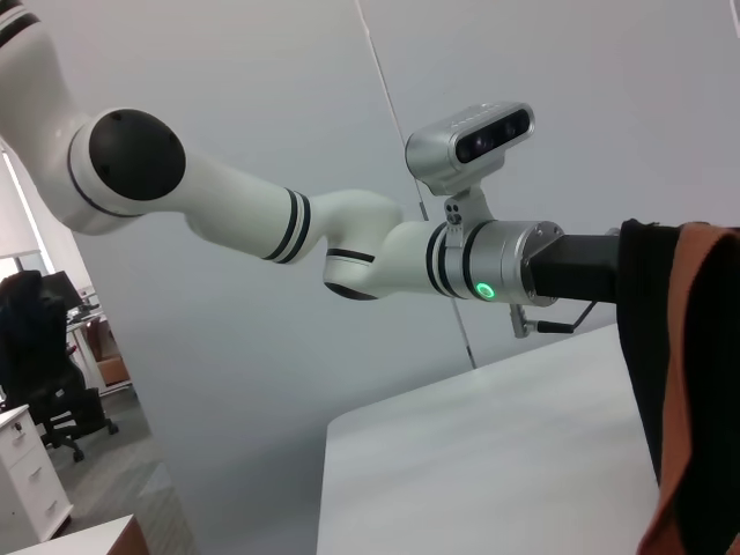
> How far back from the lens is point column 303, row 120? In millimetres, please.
829 millimetres
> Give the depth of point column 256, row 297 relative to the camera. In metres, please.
0.857 metres
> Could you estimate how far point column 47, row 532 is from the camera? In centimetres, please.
280.7 centimetres
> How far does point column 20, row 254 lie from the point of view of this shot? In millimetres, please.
5117 millimetres
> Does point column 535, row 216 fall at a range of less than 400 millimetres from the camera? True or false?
false
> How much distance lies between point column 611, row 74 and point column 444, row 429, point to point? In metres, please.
0.461 metres
